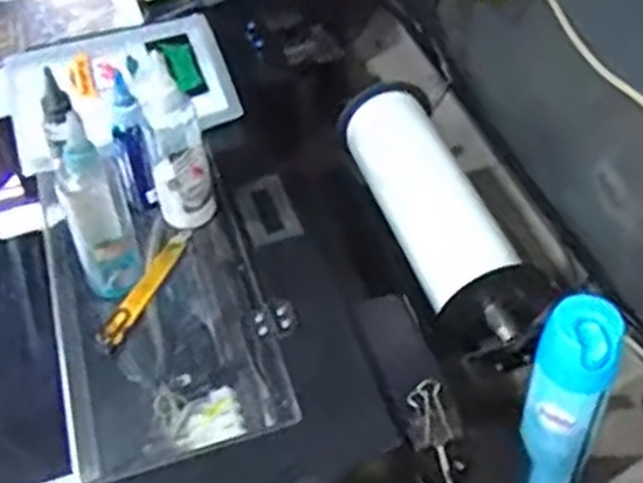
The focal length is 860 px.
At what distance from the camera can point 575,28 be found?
120.3cm

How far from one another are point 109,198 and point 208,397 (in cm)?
19.7

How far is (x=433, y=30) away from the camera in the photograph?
1.389 metres

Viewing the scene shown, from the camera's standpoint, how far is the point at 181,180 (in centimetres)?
76.6

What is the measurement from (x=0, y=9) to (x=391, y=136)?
2.715 feet

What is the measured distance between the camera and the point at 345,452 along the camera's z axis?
2.231ft

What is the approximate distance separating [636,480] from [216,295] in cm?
47.3

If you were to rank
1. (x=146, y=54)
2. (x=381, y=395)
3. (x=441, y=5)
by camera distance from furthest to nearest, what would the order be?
1. (x=441, y=5)
2. (x=146, y=54)
3. (x=381, y=395)

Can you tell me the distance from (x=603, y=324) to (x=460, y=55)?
0.809m

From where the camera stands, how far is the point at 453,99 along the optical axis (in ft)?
4.378

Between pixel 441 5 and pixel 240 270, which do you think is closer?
pixel 240 270

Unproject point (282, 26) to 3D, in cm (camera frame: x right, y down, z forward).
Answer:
(-5.3, -29.0, 114.5)

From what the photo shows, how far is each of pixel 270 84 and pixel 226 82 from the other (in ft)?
0.213

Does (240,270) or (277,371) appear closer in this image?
(277,371)

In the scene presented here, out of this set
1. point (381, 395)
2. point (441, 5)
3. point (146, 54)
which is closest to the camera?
point (381, 395)

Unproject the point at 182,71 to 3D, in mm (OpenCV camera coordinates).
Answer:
(-146, -178, 896)

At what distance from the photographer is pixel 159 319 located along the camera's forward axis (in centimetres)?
86.6

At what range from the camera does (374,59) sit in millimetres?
1411

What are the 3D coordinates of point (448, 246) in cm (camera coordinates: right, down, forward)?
(15.3, 0.5, 104.0)

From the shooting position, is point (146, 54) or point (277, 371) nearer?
point (277, 371)

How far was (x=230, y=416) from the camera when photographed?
2.515 feet

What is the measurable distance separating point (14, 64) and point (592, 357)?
0.698 m

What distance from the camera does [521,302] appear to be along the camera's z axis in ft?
2.892
